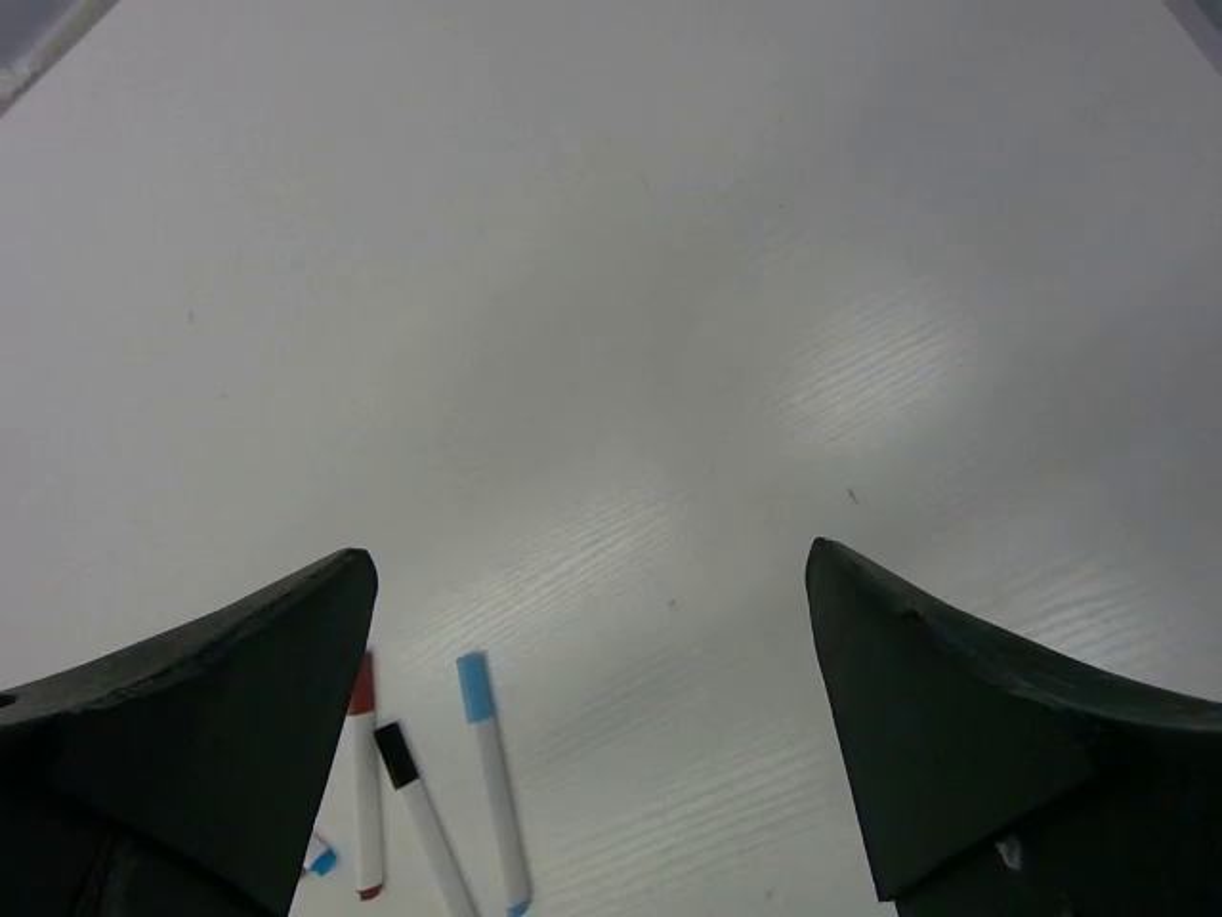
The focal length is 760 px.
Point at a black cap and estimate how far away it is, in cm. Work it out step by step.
Pixel: (388, 736)
Edge pixels: (384, 727), (407, 784)
Size in pixels = sqrt((407 - 384)^2 + (784 - 727)^2) = 61 px
True size: about 2.9 cm
Depth = focal length * true size / size in pixels = 760 * 2.9 / 61 = 36.1 cm
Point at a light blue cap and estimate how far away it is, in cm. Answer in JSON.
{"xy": [472, 667], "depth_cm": 35.8}
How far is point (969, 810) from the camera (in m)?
0.083
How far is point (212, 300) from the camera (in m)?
0.407
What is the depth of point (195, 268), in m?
0.411
